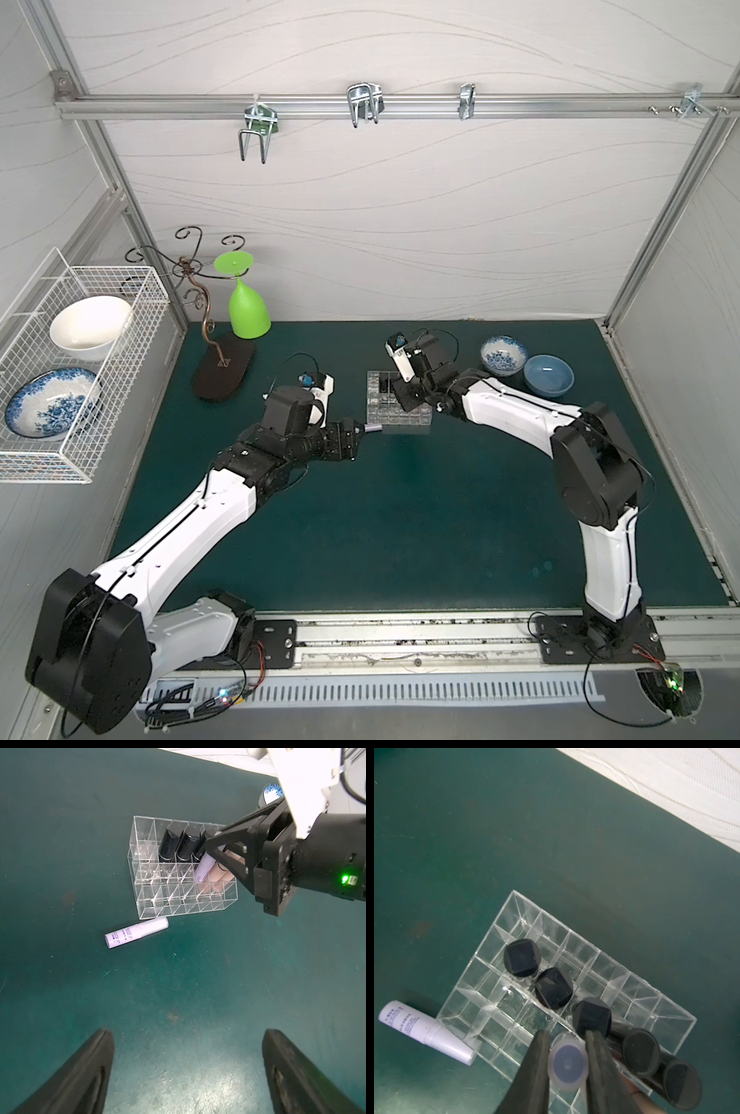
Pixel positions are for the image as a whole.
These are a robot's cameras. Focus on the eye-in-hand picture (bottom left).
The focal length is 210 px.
Q1. what sideways move puts the gripper in line with the lilac lipstick near (204, 870) in millimeters? Count right as positive.
A1. +19

Q2. Give me the depth of the lilac lipstick near (204, 870). (in millimeters)
A2. 247

Q3. Gripper-frame vertical error to the lilac lipstick near (204, 870) in millimeters? Use signs: + is up.
A3. +31

